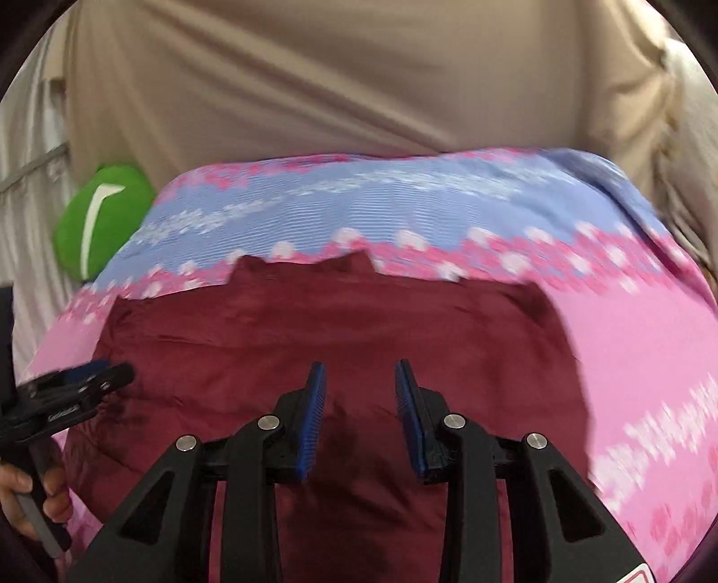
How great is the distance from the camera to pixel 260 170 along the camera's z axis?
53.8 cm

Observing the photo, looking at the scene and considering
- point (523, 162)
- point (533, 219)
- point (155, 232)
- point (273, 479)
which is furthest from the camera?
point (155, 232)

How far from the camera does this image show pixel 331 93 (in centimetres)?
39.9

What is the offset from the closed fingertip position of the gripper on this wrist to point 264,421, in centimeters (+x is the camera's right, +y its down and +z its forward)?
(-3.0, 0.0, -5.6)

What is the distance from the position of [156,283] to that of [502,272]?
1.808ft

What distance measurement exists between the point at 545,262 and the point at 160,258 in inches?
26.11

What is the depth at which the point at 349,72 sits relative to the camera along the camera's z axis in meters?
0.364

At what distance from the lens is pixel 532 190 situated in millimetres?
366

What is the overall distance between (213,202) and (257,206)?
134 mm

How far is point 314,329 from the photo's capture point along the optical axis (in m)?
0.219

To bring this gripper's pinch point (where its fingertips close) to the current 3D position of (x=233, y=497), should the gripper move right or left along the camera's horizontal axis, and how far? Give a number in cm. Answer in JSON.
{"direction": "left", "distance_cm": 3.0}

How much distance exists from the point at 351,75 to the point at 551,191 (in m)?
0.402

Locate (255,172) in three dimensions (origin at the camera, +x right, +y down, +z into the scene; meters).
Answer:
(-0.238, -0.285, 0.537)

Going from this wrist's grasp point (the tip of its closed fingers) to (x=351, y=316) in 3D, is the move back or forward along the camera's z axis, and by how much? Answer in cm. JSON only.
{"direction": "forward", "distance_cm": 9.4}

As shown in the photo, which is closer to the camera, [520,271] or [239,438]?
[239,438]

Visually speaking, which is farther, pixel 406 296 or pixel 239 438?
pixel 406 296

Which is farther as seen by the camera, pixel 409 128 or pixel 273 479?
pixel 409 128

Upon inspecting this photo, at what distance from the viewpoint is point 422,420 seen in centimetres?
7.7

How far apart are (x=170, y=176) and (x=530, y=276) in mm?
822

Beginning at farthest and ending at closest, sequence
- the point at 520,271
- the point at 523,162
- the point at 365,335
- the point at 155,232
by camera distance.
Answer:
1. the point at 155,232
2. the point at 523,162
3. the point at 520,271
4. the point at 365,335

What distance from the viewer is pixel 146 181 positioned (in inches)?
21.45

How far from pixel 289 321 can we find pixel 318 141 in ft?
1.431

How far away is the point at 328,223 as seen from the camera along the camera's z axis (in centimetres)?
39.9

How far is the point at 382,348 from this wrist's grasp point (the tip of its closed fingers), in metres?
0.067

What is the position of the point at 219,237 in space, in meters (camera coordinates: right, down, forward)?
(-0.266, -0.117, 0.457)

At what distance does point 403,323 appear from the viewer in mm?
210

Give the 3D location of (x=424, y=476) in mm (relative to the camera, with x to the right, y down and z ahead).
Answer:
(18, 49, 62)
